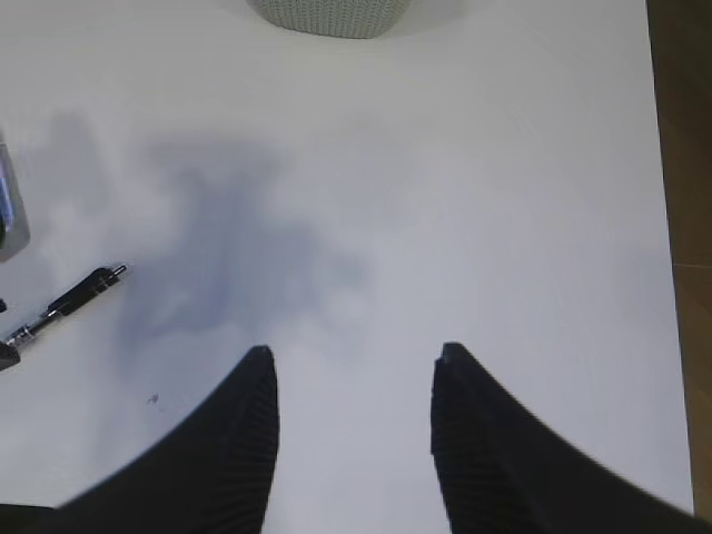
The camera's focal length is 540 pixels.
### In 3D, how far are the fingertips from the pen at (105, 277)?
Roughly 32.6 cm.

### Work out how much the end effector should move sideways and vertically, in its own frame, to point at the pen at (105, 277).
17.3 cm left, 10.9 cm down.

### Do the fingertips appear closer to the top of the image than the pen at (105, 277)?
No.

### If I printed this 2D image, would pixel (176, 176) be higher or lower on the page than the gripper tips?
Higher.

